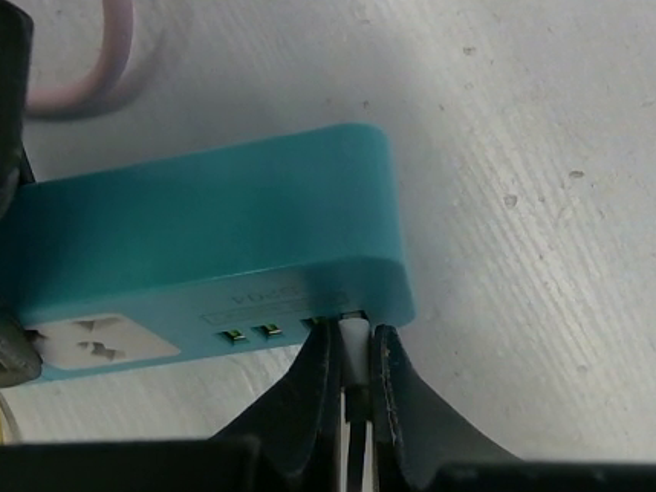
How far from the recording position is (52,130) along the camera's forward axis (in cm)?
18.0

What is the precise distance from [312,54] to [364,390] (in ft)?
0.307

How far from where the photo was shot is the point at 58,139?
0.180m

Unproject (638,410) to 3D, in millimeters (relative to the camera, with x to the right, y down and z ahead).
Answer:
(88, 47, 164)

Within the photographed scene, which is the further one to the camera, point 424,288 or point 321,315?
point 424,288

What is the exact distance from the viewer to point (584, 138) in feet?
0.522

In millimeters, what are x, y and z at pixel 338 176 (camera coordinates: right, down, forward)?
(2, -14, 124)

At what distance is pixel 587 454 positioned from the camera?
3.3 centimetres

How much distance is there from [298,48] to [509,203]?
72mm

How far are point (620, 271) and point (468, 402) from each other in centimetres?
5.6

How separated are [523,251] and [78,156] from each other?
0.429 ft

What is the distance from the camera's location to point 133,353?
0.149 m

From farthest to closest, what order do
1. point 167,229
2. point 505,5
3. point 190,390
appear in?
point 190,390
point 505,5
point 167,229

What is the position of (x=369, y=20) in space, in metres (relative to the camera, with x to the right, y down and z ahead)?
(0.011, -0.061, 0.164)

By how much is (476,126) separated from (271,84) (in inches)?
2.27

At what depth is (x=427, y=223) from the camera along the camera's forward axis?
0.549ft

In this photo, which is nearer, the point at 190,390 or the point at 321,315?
the point at 321,315

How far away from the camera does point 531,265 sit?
0.164 meters

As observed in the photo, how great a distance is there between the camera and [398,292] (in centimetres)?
13.1

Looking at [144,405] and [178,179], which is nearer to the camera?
[178,179]

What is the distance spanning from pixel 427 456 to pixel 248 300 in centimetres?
6.5

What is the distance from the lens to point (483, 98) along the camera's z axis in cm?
16.2

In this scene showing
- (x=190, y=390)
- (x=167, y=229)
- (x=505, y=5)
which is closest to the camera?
(x=167, y=229)
